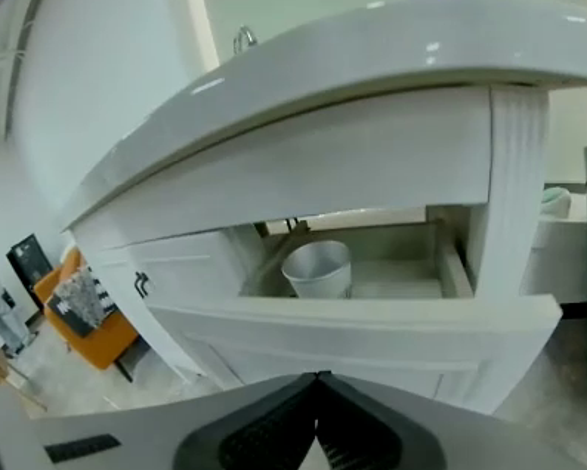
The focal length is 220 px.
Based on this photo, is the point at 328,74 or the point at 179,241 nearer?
the point at 328,74

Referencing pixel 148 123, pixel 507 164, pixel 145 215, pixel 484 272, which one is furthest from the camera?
pixel 145 215

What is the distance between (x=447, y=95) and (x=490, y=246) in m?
0.14

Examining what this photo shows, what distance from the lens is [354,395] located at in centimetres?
7.4

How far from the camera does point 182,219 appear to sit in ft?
1.00

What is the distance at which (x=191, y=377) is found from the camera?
778mm

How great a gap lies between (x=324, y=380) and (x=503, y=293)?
229 millimetres

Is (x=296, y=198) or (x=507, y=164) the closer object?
(x=507, y=164)

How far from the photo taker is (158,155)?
217mm

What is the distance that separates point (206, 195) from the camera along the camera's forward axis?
0.27 m

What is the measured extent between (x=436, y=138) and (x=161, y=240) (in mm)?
401

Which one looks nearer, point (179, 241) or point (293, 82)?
point (293, 82)

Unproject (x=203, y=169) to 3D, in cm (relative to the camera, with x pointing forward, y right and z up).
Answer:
(24.7, -10.4, 7.6)

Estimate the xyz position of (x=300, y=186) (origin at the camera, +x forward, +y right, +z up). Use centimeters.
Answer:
(20.9, 0.7, 4.6)

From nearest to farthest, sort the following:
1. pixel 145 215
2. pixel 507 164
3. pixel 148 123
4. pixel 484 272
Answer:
pixel 507 164, pixel 484 272, pixel 148 123, pixel 145 215

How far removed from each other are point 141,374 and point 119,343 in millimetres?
200

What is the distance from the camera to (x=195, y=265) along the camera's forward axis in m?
0.35

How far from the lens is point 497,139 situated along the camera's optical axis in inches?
4.80

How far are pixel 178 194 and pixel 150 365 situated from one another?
114.5 cm

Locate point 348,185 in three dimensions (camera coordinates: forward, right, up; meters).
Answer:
(0.190, 0.047, 0.044)

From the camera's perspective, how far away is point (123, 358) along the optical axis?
1033mm

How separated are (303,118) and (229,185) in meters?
0.11

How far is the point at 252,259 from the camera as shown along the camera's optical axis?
33.2 centimetres
